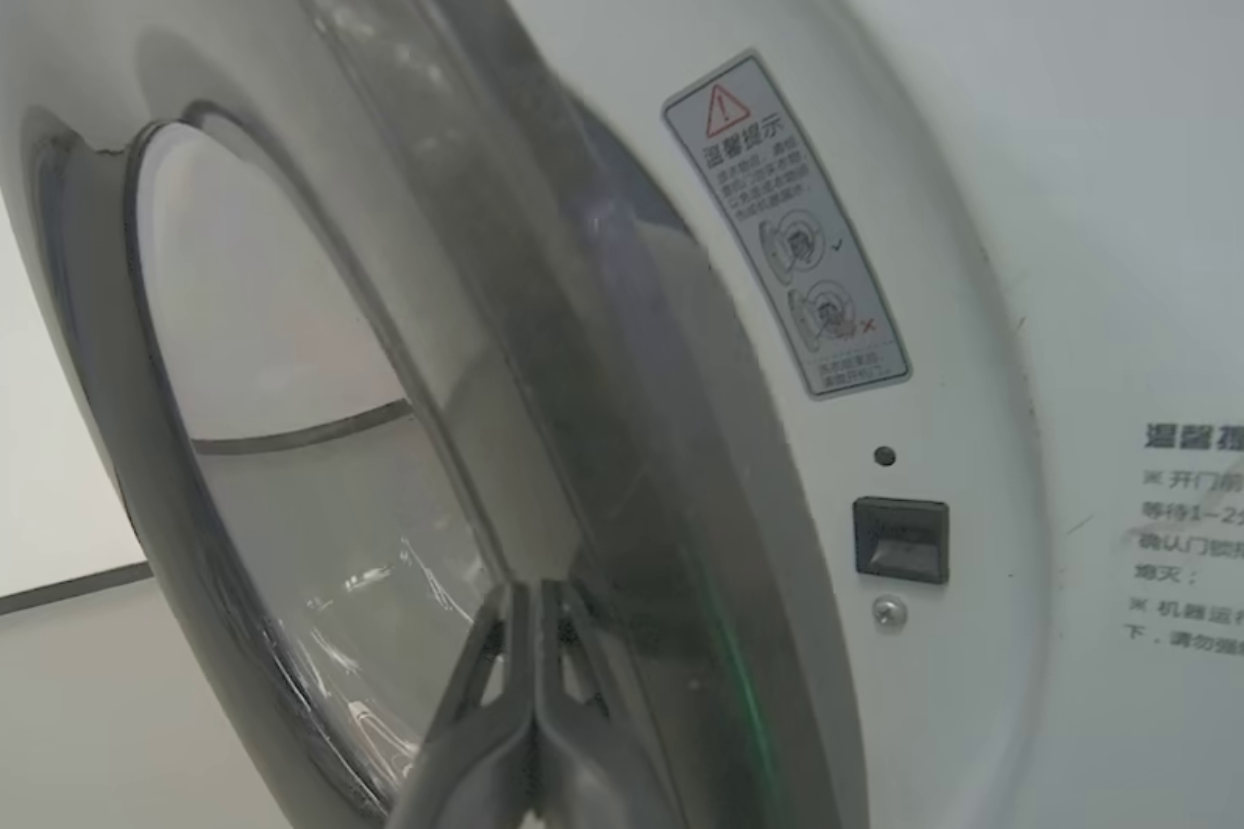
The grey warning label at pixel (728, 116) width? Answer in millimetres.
Looks like 22mm.
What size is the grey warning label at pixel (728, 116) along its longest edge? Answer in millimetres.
Roughly 77mm at its longest.
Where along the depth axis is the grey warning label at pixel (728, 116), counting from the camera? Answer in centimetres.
Estimated at 16.5cm.
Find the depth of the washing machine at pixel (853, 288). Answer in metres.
The washing machine at pixel (853, 288) sits about 0.162m away.
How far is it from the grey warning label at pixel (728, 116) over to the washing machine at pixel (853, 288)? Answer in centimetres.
It's about 4.7cm.
